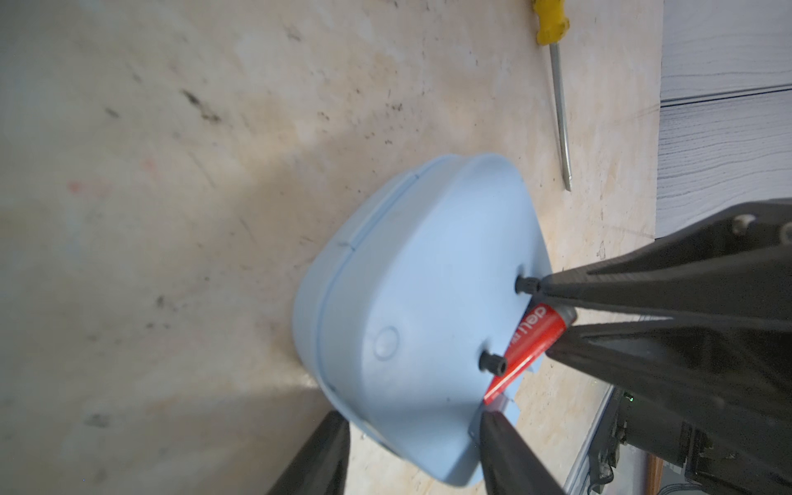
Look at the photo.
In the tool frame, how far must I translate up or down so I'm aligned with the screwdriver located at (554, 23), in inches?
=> It's 5.1 inches up in the gripper's frame.
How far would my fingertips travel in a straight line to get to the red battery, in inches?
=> Distance is 2.3 inches.
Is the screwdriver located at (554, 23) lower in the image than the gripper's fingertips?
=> No.
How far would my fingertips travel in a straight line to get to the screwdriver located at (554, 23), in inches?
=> Distance is 7.8 inches.
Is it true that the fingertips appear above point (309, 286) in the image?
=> No.
